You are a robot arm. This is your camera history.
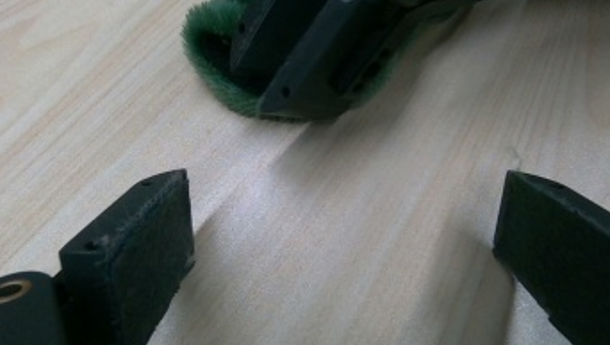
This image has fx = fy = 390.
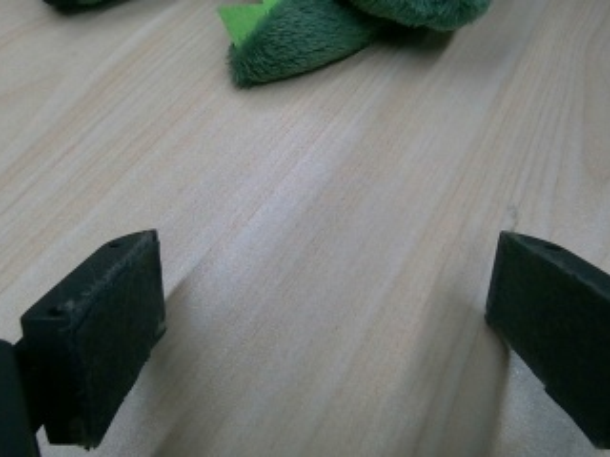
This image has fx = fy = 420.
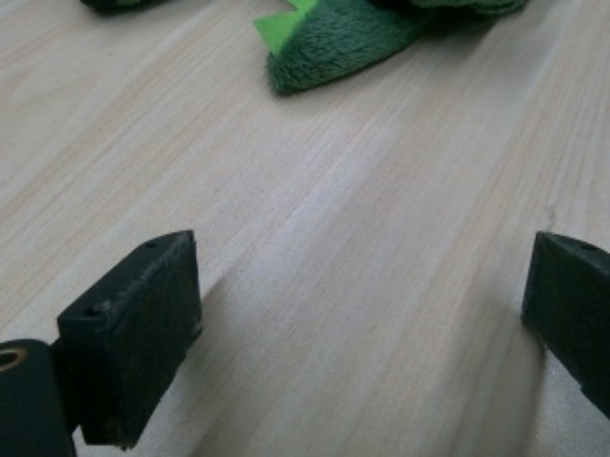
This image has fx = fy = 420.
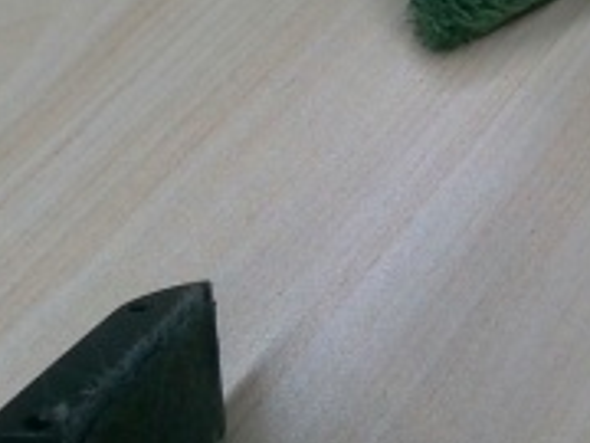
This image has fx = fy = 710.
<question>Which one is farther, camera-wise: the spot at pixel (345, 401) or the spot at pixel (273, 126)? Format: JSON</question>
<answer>{"answer": "spot at pixel (273, 126)"}</answer>
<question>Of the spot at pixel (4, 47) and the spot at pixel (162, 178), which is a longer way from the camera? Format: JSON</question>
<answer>{"answer": "spot at pixel (4, 47)"}</answer>
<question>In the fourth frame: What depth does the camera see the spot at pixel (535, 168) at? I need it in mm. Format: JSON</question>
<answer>{"answer_mm": 120}</answer>
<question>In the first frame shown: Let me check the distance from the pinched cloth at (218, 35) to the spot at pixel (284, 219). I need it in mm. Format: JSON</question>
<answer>{"answer_mm": 62}</answer>
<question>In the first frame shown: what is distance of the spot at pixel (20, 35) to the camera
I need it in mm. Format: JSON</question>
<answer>{"answer_mm": 141}</answer>
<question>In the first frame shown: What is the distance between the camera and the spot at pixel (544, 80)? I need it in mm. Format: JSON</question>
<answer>{"answer_mm": 129}</answer>
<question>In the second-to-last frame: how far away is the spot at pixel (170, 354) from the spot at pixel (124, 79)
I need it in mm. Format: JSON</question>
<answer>{"answer_mm": 108}</answer>
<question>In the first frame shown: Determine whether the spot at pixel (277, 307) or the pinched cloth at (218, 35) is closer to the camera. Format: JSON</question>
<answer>{"answer": "spot at pixel (277, 307)"}</answer>
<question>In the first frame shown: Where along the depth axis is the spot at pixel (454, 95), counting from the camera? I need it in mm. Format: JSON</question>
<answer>{"answer_mm": 126}</answer>
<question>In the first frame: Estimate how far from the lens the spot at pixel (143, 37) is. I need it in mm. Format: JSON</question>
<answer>{"answer_mm": 140}</answer>
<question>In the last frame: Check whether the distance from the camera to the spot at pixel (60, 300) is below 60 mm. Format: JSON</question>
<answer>{"answer": false}</answer>
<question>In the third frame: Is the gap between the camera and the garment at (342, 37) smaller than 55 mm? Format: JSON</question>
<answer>{"answer": false}</answer>
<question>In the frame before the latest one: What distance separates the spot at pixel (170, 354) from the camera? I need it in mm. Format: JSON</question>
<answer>{"answer_mm": 77}</answer>
